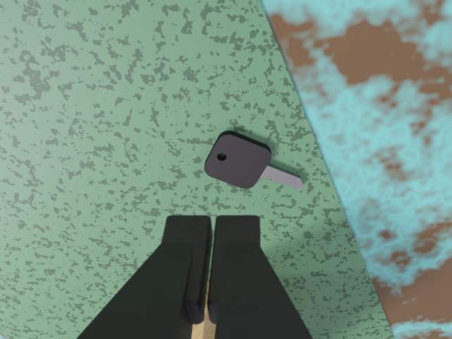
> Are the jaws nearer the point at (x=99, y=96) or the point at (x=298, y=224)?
The point at (x=99, y=96)
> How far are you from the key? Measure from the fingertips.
0.100 m
